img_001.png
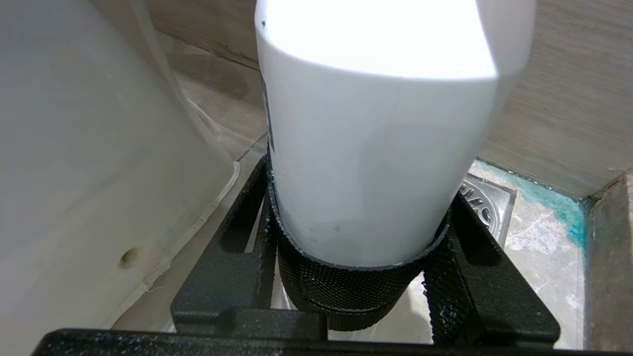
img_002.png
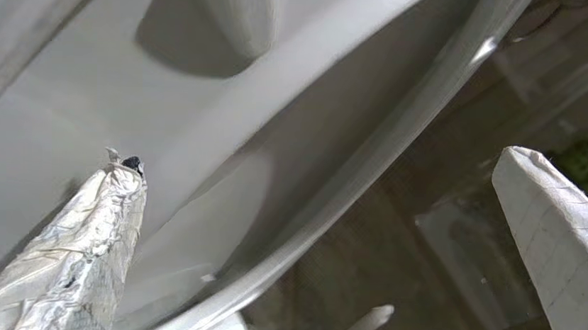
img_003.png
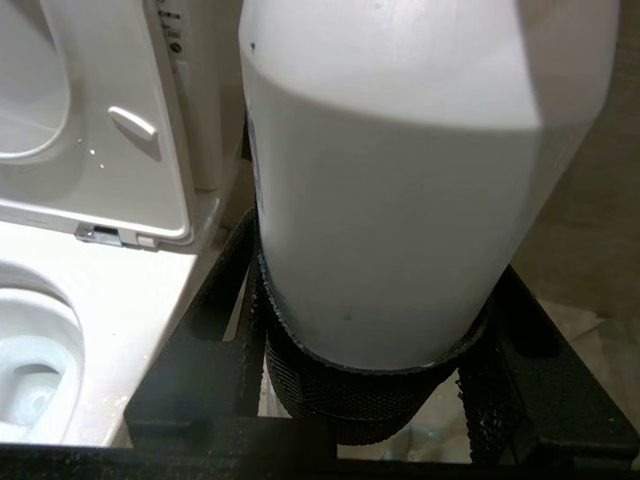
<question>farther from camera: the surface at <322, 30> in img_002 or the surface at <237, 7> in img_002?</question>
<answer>surface at <322, 30> in img_002</answer>
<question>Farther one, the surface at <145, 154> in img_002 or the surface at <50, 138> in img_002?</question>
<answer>surface at <145, 154> in img_002</answer>
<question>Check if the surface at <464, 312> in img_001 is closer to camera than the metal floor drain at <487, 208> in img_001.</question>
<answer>yep</answer>
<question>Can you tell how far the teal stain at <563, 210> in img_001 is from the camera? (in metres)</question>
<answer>0.303</answer>
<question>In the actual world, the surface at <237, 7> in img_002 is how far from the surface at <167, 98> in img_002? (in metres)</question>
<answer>0.034</answer>
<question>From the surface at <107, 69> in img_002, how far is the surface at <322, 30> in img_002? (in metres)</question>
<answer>0.061</answer>
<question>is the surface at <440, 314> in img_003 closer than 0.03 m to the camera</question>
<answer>nope</answer>
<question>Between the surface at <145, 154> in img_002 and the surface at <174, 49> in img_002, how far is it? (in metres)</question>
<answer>0.037</answer>
